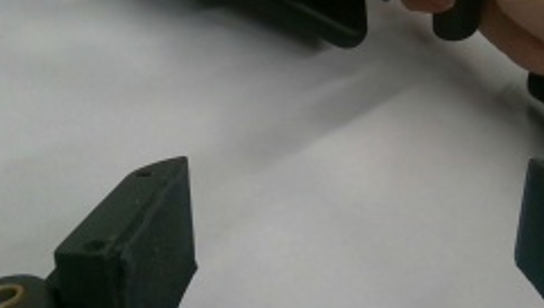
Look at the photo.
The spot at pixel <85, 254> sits 2.7 inches from the camera.
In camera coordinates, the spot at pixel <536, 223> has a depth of 3.6 inches.
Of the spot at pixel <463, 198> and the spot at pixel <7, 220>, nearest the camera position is the spot at pixel <7, 220>.
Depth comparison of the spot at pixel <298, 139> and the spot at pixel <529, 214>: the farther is the spot at pixel <298, 139>.
